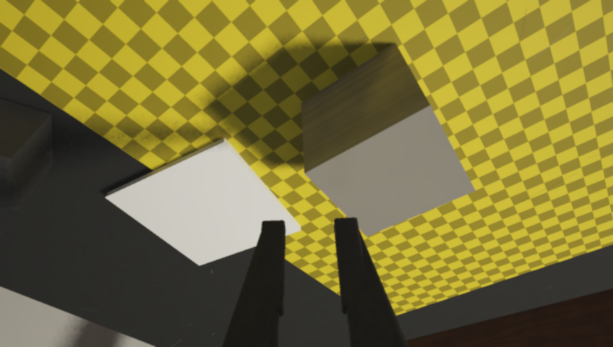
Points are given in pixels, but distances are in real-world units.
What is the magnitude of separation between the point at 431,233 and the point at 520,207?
6.0cm

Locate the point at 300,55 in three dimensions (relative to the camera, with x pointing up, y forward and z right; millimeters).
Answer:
(52, 150, -3)

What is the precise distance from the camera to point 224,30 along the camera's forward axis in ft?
0.463

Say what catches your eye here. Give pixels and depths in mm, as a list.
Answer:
- block (379, 145): 121 mm
- tile (204, 203): 207 mm

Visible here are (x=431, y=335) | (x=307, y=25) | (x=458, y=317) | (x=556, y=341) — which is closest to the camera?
(x=307, y=25)

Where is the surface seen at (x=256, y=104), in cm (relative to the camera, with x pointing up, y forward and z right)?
(3.4, 16.6, -2.4)

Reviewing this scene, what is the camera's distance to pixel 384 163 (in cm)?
12.7

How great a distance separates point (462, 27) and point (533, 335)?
1.736ft

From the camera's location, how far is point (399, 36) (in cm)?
14.5

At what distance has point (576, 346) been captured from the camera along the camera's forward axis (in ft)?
1.516

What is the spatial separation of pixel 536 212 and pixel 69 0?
0.927 feet

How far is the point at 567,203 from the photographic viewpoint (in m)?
0.225

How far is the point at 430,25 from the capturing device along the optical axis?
5.62 inches

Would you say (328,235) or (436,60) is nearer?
(436,60)

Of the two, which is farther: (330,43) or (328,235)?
(328,235)

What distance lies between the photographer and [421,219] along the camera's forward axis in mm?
231

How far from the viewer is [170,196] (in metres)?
0.202

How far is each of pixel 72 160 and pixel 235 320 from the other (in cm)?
14.6
